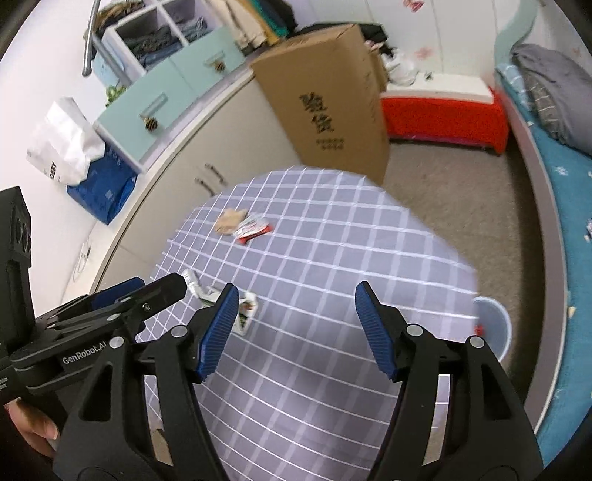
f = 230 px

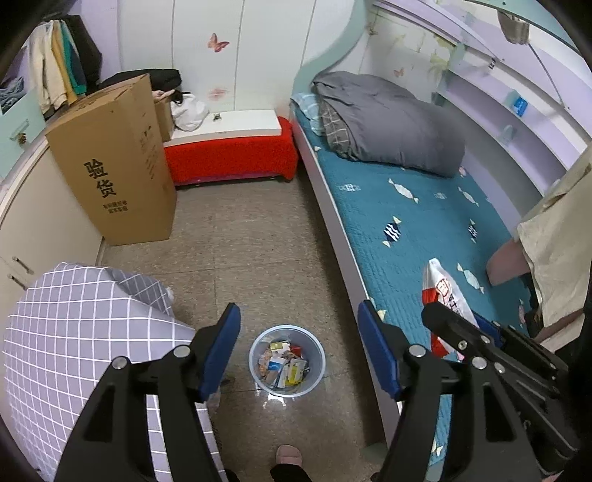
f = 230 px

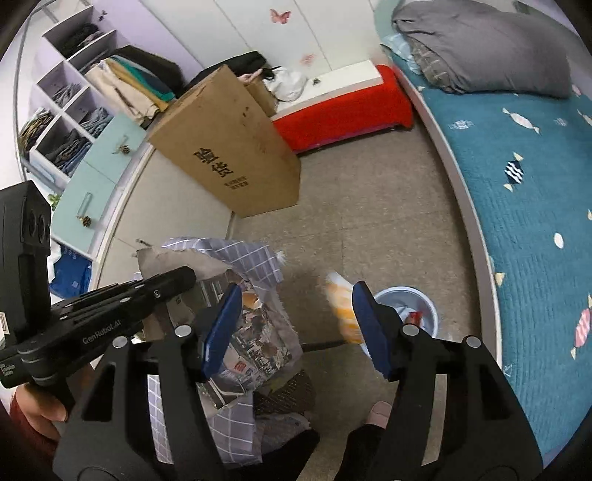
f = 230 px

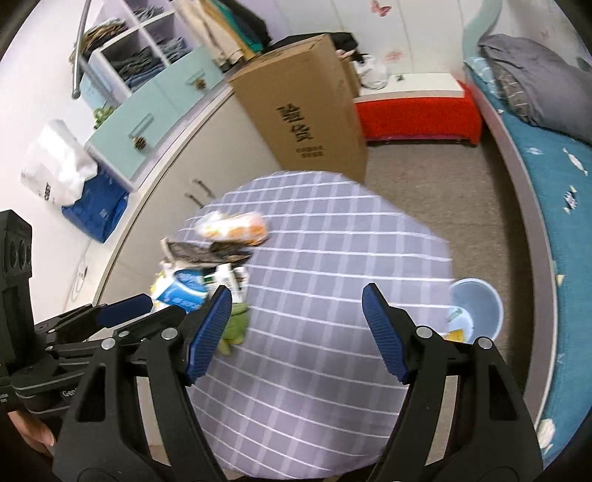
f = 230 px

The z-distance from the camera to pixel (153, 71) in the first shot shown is 56.5 centimeters.
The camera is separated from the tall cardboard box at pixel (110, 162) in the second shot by 64.4 centimeters.
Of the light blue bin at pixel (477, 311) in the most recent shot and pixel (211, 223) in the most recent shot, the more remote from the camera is the light blue bin at pixel (477, 311) in the most recent shot.
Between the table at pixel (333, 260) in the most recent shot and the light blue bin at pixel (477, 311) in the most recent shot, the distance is 73.0 centimeters.
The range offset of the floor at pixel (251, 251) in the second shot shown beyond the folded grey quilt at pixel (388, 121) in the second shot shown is 28.3 centimeters.
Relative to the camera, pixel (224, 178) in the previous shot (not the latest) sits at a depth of 116.2 centimeters.
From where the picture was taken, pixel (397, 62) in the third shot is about 91.4 centimeters away.
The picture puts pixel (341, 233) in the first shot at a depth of 31.4 centimeters.
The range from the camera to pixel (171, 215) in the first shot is 69.7 centimeters.
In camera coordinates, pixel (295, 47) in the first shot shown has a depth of 67.8 centimeters.
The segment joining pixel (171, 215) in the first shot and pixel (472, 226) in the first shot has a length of 127.8 centimeters.
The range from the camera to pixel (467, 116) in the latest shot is 92.0 centimeters.
